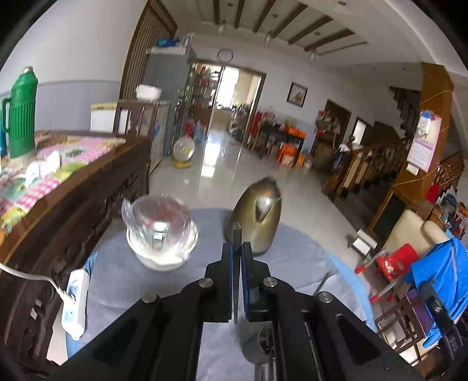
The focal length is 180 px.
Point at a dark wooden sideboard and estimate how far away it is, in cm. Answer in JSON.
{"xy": [80, 205], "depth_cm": 32.5}
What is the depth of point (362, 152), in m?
2.458
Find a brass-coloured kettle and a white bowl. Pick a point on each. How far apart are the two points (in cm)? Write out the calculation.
Brass-coloured kettle: pixel (257, 210), depth ≈ 47.5 cm
White bowl: pixel (145, 91), depth ≈ 163.2 cm
Difference in the image plane ≈ 169.8 cm
Depth difference = 163.2 − 47.5 = 115.7 cm
Total distance = √(difference in the image plane² + depth difference²) = √(169.8² + 115.7²) = 205.5 cm
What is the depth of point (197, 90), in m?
3.741
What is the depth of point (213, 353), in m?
0.270
